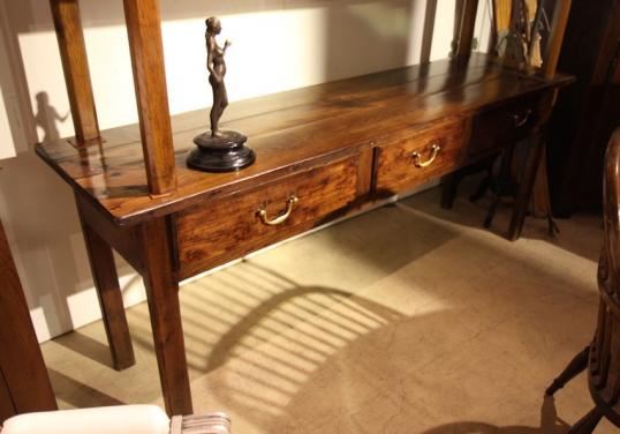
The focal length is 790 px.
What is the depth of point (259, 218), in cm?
240.7
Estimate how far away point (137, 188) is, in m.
2.220
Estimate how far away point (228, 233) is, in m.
2.355
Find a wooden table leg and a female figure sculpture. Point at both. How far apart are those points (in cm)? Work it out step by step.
Wooden table leg: pixel (165, 315), depth ≈ 231.8 cm
Female figure sculpture: pixel (218, 140), depth ≈ 234.3 cm
Gap in the image plane ≈ 53.5 cm
Depth gap = 234.3 − 231.8 = 2.5 cm
Straight-line distance = √(gap in the image plane² + depth gap²) = √(53.5² + 2.5²) = 53.6 cm
